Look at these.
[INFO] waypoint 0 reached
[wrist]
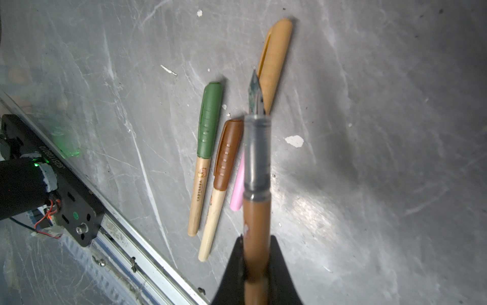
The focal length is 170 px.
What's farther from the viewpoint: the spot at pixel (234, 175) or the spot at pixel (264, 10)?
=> the spot at pixel (234, 175)
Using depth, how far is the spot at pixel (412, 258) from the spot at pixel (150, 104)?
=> 24.3cm
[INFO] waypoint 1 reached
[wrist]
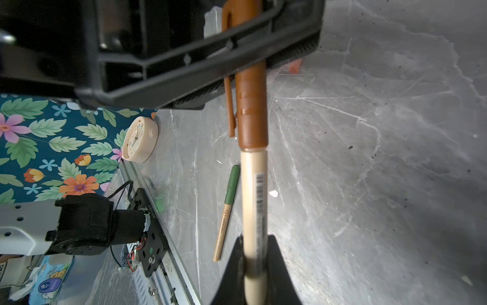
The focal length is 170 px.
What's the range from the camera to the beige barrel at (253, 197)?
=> 7.1cm
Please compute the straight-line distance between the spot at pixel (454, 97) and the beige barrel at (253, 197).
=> 21.9cm
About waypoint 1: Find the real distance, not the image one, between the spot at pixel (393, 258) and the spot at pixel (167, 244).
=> 35.9cm
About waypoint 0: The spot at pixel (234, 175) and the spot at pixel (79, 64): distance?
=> 20.8cm
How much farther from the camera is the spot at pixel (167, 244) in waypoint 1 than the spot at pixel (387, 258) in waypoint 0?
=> 21.2cm
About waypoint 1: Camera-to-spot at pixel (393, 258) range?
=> 15.5cm
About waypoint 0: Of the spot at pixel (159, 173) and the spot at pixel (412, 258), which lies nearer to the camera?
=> the spot at pixel (412, 258)
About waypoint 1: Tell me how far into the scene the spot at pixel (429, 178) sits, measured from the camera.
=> 15.6cm
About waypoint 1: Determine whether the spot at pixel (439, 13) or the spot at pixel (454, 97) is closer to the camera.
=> the spot at pixel (454, 97)
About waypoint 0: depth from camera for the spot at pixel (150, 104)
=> 16.5cm
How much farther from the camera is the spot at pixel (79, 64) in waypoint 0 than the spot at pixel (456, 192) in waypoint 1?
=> 4.2cm
